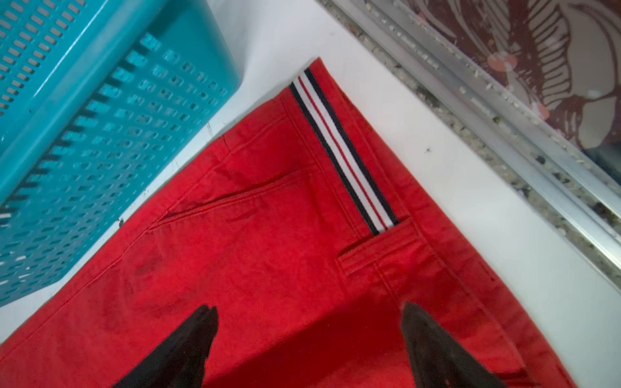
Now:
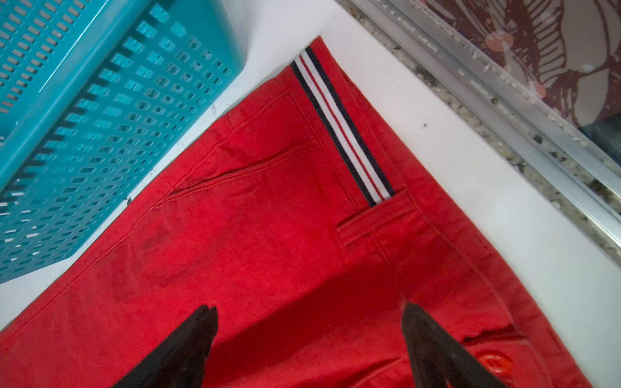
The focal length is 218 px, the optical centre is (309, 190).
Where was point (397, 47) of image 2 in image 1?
[397, 65]
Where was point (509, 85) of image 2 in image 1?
[511, 104]
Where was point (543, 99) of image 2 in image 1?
[546, 120]
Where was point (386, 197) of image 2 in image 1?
[389, 226]
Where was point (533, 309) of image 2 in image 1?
[542, 346]
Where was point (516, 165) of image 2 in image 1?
[520, 189]
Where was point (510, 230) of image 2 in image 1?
[517, 261]
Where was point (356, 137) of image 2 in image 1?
[357, 162]
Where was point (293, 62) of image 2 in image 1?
[291, 84]
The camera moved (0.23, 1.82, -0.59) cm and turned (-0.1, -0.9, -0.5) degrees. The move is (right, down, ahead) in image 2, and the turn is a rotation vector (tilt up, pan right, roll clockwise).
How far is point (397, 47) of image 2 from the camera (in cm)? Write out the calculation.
Same point in image 1: (397, 65)
Lens distortion: small, but non-square pixels can throw off triangulation
Estimated depth ≈ 19.2 cm
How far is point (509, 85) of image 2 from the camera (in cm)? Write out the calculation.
Same point in image 1: (511, 104)
Lens distortion: small
Without the rotation = (511, 104) rotated by (0.1, 0.9, 0.5) degrees = (518, 104)
Disparity in y = 104 - 85 = 19 px
Pixels from centre = 104 - 190 = -86 px
Depth = (focal length * move down - pixels from centre * move ahead) / disparity = (218 * 1.82 - (-86) * (-0.59)) / 19 = (396.76 - 50.74) / 19 = 346.02 / 19 = 18.2 cm
